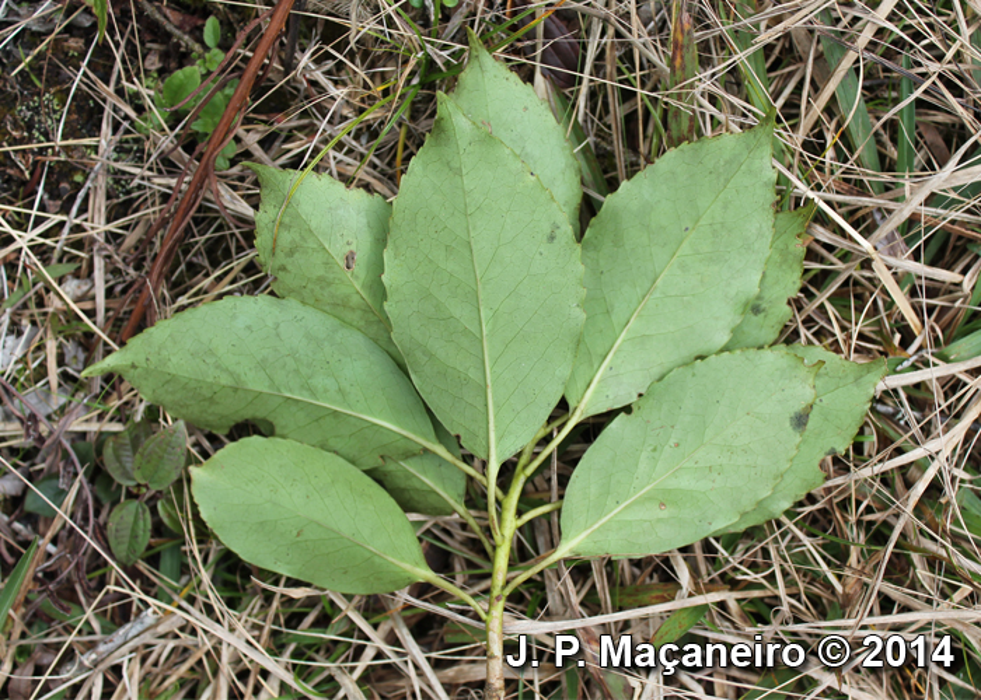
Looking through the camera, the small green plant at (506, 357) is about 0.224 metres away.
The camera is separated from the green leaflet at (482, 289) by 0.218 metres.
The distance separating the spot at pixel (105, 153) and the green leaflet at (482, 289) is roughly 0.139 metres.
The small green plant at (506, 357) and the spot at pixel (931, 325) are 0.137 metres apart.
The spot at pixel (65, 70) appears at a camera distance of 0.271 metres.
